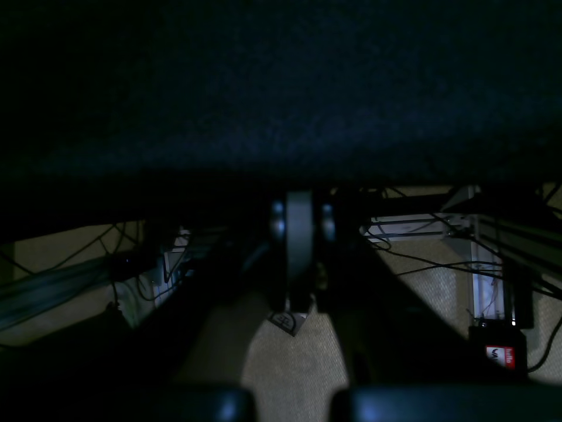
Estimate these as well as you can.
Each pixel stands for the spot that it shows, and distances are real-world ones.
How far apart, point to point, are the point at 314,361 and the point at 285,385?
~10.6 cm
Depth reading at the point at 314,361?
~80.8 cm
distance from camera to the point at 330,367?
~79.4 cm
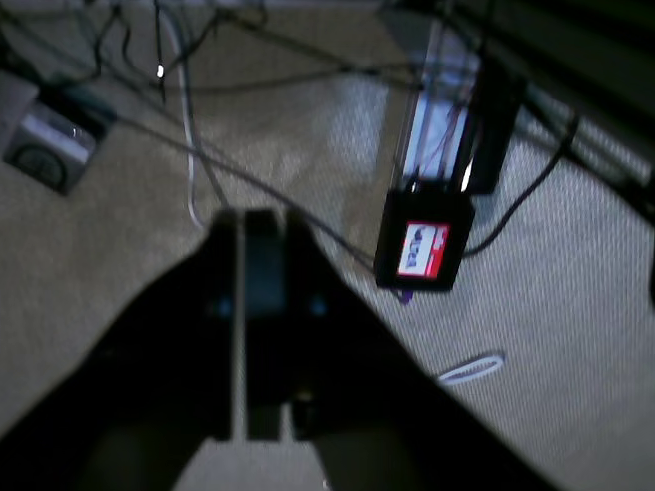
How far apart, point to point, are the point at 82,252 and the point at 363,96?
~43.0 cm
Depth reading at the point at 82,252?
~72.6 cm
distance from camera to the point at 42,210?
~69.4 cm
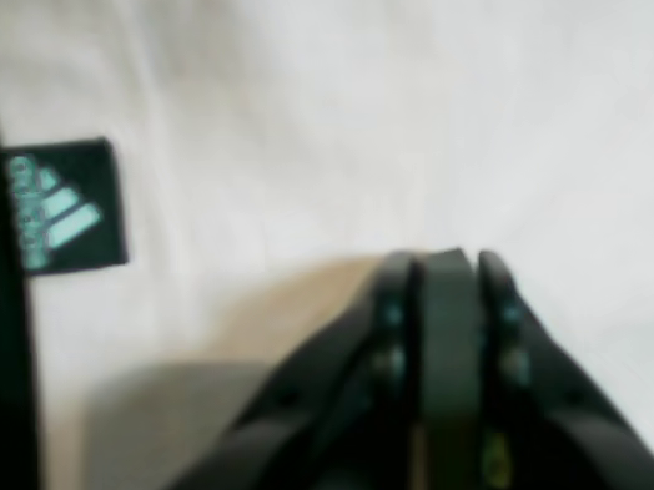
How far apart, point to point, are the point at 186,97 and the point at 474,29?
~5.3 cm
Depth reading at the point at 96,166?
~13.4 cm
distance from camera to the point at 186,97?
~13.2 cm
